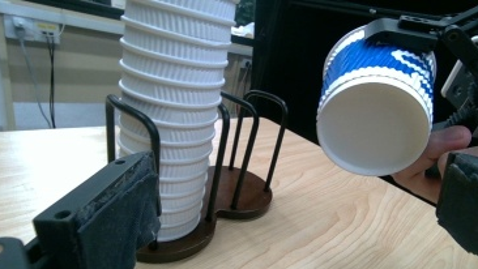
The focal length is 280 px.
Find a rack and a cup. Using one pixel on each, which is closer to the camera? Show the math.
Rack: at (240, 176), depth ≈ 30.5 cm
Cup: at (375, 103), depth ≈ 13.5 cm
Compare the depths: 13.5 < 30.5
Answer: cup
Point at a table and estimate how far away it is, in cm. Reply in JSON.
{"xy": [332, 248], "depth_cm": 31.6}
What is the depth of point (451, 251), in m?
0.371
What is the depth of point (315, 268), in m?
0.282
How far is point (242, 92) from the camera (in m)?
2.024
